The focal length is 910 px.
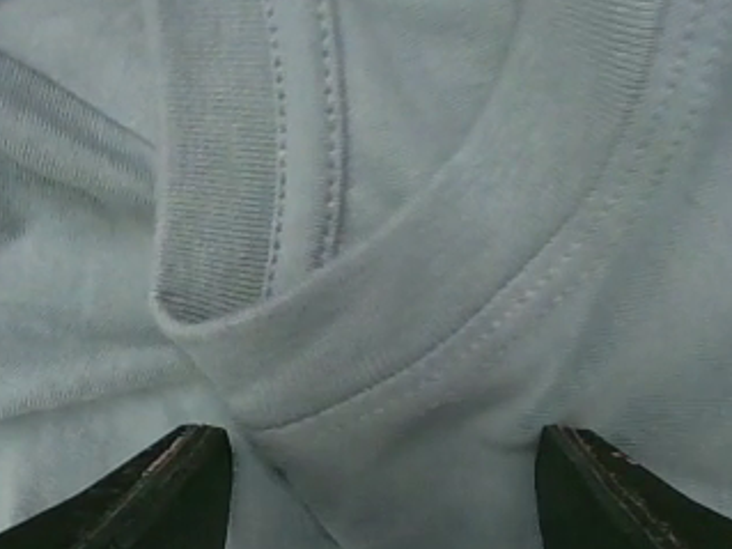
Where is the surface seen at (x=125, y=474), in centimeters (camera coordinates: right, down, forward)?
(-3.1, 2.6, 11.5)

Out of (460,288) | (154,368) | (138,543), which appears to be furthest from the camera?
(154,368)

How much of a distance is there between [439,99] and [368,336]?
3.6cm

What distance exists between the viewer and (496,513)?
14.9 cm

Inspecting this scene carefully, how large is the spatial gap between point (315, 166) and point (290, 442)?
46 mm

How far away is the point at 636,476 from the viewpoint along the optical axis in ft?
0.363

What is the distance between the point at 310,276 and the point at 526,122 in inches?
1.47

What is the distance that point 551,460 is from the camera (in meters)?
0.134

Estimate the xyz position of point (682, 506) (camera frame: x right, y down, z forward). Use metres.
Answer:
(0.036, 0.026, 0.100)

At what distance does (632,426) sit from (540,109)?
48 millimetres

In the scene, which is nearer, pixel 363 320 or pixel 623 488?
pixel 623 488

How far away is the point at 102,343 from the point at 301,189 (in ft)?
0.190

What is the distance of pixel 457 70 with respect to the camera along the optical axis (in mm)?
127

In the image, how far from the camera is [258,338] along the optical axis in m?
0.135

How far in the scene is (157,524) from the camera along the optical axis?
0.105 meters

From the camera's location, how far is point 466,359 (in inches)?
5.23

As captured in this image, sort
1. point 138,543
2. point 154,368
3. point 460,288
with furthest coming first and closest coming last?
point 154,368 → point 460,288 → point 138,543

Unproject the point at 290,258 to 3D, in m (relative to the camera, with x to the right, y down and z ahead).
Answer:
(-0.011, -0.002, 0.135)

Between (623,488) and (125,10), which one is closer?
(623,488)

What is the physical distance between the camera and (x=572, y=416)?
0.445 ft

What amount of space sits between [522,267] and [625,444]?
0.103ft

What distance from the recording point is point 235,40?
0.131 metres

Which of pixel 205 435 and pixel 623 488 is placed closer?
pixel 623 488
